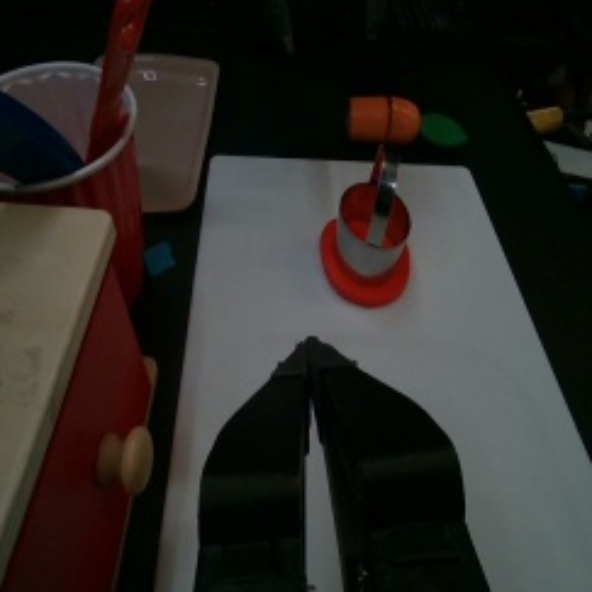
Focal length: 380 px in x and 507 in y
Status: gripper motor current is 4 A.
I wonder if the spot at pixel 118,354 is further away from the camera than the spot at pixel 325,218. Return a boolean. -> False
I'm trying to tell which is farther from the camera, the spot at pixel 498,566 or the orange toy at 386,118. -> The orange toy at 386,118
Tell me the distance from the viewpoint to the spot at pixel 578,585. Roughly is fine. -> 21 centimetres
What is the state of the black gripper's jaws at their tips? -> Closed together
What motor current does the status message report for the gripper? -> The reported gripper motor current is 4 A.
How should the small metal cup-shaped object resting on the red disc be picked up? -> It should be grasped gently by its raised handle and lifted straight upward.
what depth is the spot at pixel 162,422 at
Roughly is fine. -> 24 centimetres
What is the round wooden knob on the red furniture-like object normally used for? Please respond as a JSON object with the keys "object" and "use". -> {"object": "round wooden knob", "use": "pulling open a drawer or door"}
